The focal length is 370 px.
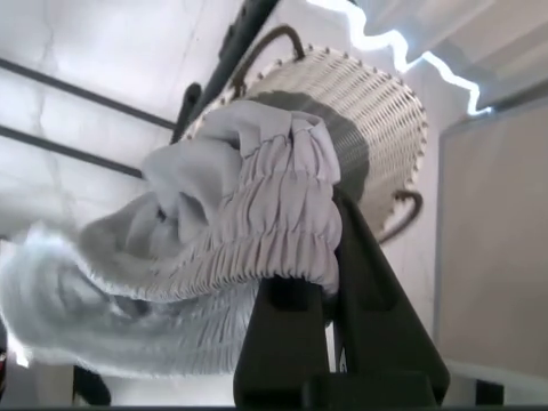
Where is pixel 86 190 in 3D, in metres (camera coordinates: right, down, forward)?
(-0.421, -0.035, 0.836)

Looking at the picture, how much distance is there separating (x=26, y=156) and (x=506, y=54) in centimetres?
150.9

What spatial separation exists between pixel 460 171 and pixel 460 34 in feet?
1.552

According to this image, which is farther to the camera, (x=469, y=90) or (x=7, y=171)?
(x=469, y=90)

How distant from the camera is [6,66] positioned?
2.675ft

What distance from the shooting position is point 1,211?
76.5 centimetres

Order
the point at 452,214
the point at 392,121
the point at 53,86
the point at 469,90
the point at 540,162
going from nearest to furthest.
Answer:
the point at 392,121, the point at 53,86, the point at 540,162, the point at 452,214, the point at 469,90

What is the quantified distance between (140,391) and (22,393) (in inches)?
12.37

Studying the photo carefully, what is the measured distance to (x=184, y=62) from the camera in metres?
0.990

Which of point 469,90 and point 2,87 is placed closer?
point 2,87

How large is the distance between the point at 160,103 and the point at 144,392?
0.681m

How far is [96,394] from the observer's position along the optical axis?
74.4 centimetres

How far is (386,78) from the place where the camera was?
25.84 inches

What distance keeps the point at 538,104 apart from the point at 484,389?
92.0 cm

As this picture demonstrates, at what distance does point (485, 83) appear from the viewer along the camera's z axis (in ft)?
4.684

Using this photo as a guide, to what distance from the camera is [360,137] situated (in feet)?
2.605

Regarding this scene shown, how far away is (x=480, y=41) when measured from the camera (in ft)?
4.095

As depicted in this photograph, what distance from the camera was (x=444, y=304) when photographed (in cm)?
114.9

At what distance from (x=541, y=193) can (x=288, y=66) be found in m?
0.844

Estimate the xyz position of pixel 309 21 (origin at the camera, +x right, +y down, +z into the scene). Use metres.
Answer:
(0.117, -0.597, 1.183)

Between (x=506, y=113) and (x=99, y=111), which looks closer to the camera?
(x=99, y=111)

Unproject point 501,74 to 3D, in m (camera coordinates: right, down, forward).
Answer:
(0.870, -0.499, 1.366)

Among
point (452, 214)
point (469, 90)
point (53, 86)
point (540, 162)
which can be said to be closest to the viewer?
point (53, 86)
